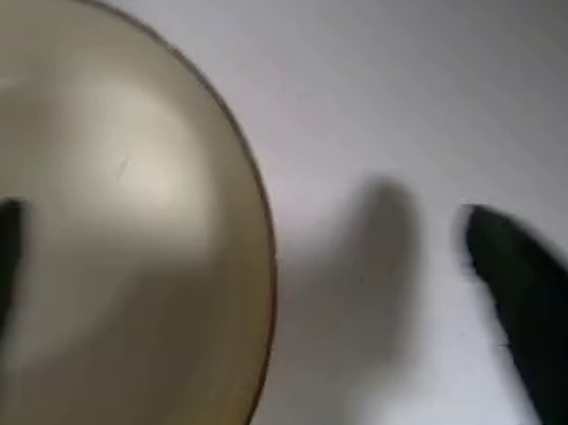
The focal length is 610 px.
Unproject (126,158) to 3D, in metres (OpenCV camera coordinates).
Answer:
(-0.040, -0.014, 0.152)

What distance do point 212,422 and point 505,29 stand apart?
0.375 feet

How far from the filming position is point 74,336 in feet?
0.487

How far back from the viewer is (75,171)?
0.152m

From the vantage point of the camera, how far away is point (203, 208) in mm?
148

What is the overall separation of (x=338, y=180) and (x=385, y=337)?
3.8 centimetres

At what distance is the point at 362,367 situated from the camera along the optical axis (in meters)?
0.140

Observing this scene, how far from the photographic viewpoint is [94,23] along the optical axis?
0.143 metres

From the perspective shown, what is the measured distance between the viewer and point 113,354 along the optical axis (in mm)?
147

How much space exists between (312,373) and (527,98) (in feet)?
0.262

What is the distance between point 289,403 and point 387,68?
0.082m

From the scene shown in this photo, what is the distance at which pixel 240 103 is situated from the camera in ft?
0.505

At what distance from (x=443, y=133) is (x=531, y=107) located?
20mm

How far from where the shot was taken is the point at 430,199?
146 millimetres

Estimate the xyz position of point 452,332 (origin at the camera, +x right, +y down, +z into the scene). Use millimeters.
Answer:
(36, 27, 140)

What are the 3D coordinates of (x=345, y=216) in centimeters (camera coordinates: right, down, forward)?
(1.4, 0.1, 14.7)

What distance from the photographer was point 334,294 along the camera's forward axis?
0.143 meters

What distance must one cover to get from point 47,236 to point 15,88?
39mm
